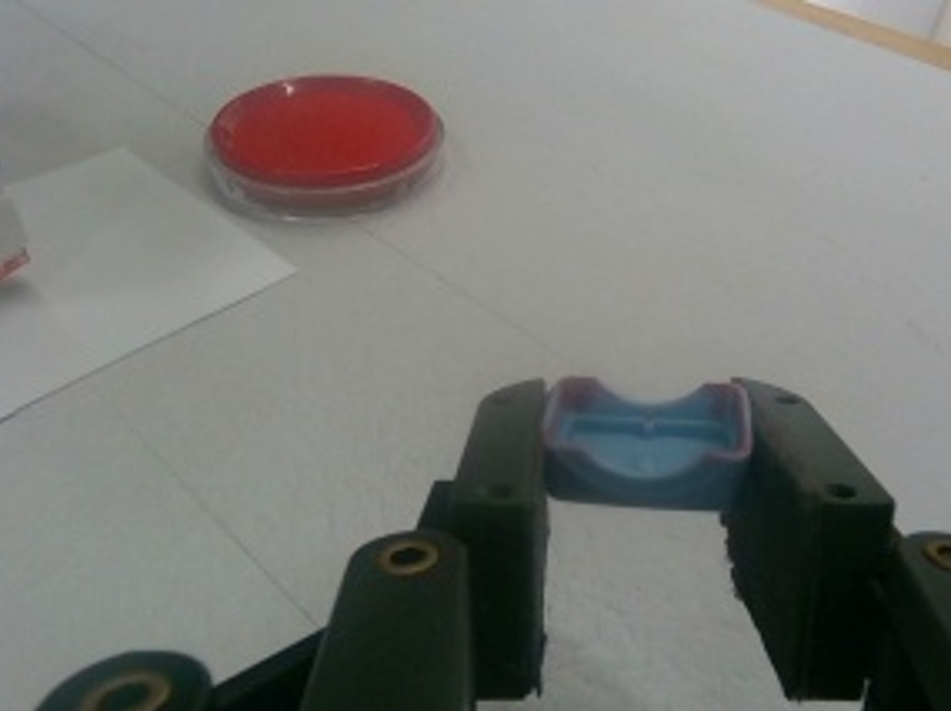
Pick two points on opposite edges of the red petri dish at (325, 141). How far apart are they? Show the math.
True span ≈ 7.4 cm
Edges: (208, 146), (438, 146)
Apparent span = 438 − 208 = 230 px
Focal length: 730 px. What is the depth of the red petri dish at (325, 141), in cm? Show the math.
Distance from the camera = focal length × true span ÷ apparent span = 730 × 7.4 ÷ 230 = 23.5 cm
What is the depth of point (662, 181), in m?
0.268
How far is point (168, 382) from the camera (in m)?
0.183
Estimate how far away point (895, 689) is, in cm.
6.9
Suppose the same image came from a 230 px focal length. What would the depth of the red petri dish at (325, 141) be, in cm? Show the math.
Distance from the camera = focal length × true span ÷ apparent span = 230 × 7.4 ÷ 230 = 7.4 cm
